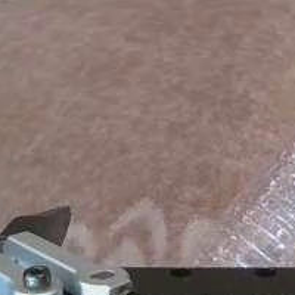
Input: What's the depth of the spot at pixel (214, 135) in this frame?
a. 442 millimetres
b. 232 millimetres
Output: a. 442 millimetres
Input: Which lies at the greater depth: the spot at pixel (11, 73) or the spot at pixel (151, 123)?
a. the spot at pixel (151, 123)
b. the spot at pixel (11, 73)
Output: b. the spot at pixel (11, 73)
Input: How far are the spot at pixel (100, 142) and the spot at pixel (214, 135) from each other?
a. 94 millimetres
b. 144 millimetres
Output: a. 94 millimetres
Input: So how far away from us is the spot at pixel (135, 155) in this picture?
a. 452 millimetres
b. 227 millimetres
Output: a. 452 millimetres
Input: What distance is the spot at pixel (182, 239) from the camera at?
a. 392 millimetres
b. 567 millimetres
c. 271 millimetres
d. 188 millimetres
Output: a. 392 millimetres
Input: Is the spot at pixel (46, 152) in excess of 1100 millimetres from the lens?
a. Yes
b. No
Output: b. No
